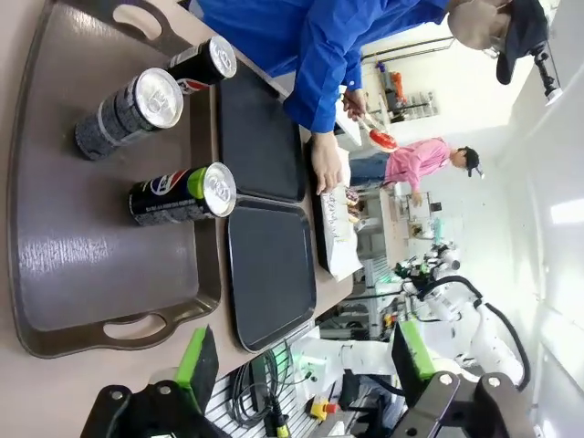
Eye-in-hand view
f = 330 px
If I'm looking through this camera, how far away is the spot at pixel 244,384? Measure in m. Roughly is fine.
0.74m
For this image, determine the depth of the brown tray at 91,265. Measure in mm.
284mm
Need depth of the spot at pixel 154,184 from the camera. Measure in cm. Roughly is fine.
31cm
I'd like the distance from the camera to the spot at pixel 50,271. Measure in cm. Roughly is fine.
24cm
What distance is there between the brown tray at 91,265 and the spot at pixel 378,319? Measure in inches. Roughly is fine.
125in
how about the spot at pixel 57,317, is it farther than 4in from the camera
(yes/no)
yes
